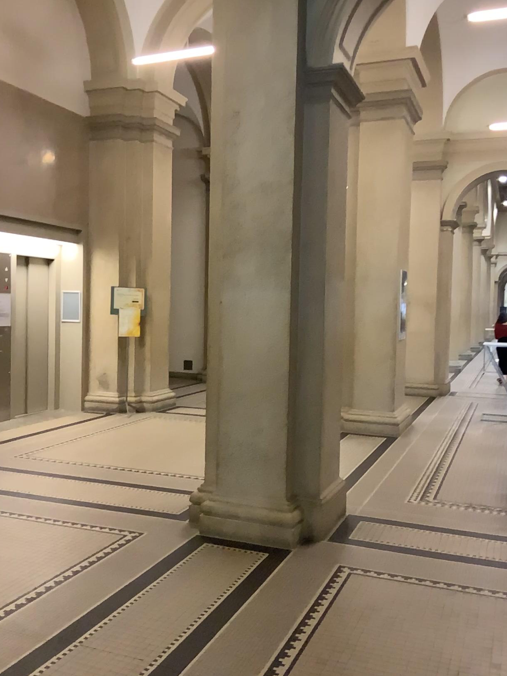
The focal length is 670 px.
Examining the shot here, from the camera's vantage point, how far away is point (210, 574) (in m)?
3.93

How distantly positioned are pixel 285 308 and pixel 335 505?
149 cm

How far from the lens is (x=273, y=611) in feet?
11.4

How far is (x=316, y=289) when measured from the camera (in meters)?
4.52

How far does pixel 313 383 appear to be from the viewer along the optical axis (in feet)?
15.0

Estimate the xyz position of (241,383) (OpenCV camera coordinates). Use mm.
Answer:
(-82, 315, 4619)

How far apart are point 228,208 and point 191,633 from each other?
2685mm

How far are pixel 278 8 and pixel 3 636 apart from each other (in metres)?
4.02

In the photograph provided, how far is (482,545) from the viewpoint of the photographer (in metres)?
4.41

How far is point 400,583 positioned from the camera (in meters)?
3.83

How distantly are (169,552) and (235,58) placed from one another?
3.31 metres

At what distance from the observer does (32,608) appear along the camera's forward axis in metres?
3.46

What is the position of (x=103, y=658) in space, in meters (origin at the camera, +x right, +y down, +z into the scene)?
(-0.66, 1.43, 3.01)

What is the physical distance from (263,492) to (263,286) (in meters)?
1.41

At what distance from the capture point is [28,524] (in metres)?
4.67

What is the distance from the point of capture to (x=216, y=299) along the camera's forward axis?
185 inches

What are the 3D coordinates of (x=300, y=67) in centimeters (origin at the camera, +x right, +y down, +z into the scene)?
(32, -182, 443)
